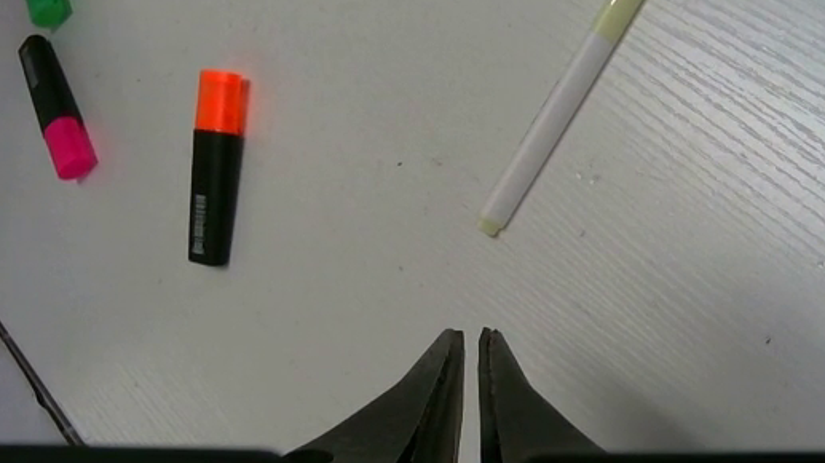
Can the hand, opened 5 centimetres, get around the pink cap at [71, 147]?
Yes
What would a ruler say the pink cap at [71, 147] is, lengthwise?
3.9 centimetres
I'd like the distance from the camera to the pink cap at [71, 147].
39.2 centimetres
